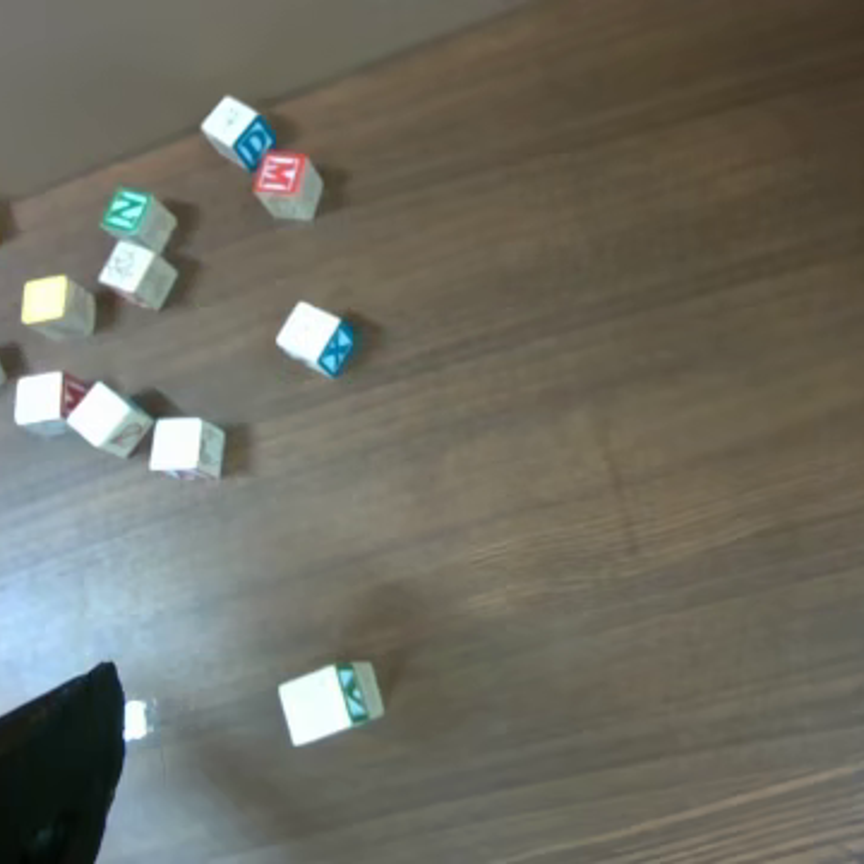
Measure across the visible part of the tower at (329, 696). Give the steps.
Physical size ≈ 3.1 cm
Opposite edges: (319, 668), (342, 731)
Apparent size = √((342 − 319)² + (731 − 668)²) = 67 px
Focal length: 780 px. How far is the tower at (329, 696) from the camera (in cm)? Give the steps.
Depth = focal length × physical size ÷ apparent size = 780 × 3.1 ÷ 67 = 36.1 cm
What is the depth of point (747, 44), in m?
0.51
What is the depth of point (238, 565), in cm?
45.9
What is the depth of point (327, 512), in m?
0.46
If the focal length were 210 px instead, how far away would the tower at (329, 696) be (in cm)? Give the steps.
Depth = focal length × physical size ÷ apparent size = 210 × 3.1 ÷ 67 = 9.7 cm
